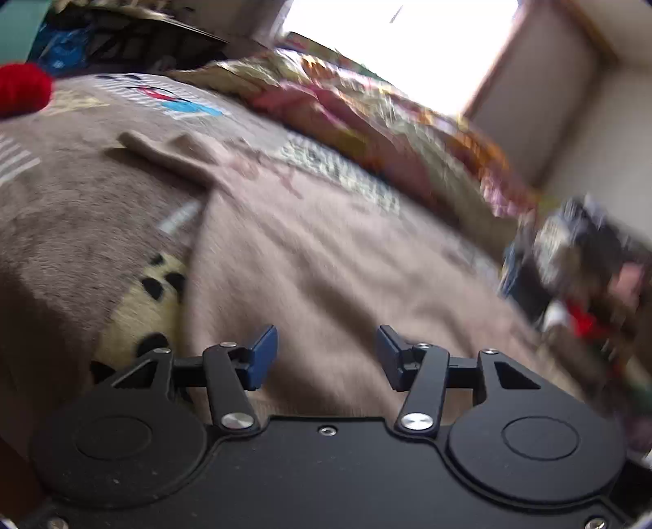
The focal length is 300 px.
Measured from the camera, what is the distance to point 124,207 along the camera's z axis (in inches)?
8.23

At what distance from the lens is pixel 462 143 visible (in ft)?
3.375

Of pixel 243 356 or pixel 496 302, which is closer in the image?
pixel 243 356

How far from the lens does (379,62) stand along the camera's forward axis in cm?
158.7

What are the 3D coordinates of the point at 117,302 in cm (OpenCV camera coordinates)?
(-12.7, 2.4, 15.0)

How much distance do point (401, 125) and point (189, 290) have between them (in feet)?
3.134

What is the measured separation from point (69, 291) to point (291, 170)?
39.3 cm

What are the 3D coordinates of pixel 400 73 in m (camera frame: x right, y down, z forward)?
(0.461, -1.196, 1.616)

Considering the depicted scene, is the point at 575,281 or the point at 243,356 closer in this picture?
the point at 243,356

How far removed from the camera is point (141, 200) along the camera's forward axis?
0.746 ft

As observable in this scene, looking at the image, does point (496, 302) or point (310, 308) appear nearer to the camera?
point (310, 308)

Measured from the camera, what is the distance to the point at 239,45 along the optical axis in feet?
4.748

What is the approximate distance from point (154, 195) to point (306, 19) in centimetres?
190.0

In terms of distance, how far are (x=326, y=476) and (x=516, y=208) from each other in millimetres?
1242

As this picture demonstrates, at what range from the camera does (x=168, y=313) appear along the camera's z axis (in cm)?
16.7

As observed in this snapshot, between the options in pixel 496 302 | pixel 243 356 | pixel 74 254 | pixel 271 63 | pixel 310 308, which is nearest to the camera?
pixel 243 356

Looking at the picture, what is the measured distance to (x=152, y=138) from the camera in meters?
0.333

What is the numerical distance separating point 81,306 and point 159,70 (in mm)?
1847

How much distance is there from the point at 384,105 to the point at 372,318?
3.211 feet

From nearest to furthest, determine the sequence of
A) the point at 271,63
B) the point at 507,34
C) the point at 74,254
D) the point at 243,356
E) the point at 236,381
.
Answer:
the point at 236,381 → the point at 243,356 → the point at 74,254 → the point at 271,63 → the point at 507,34

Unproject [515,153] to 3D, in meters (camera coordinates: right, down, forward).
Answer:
(1.325, -0.767, 1.739)

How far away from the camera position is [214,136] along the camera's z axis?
46.2cm

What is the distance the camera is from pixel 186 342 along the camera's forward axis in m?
0.157
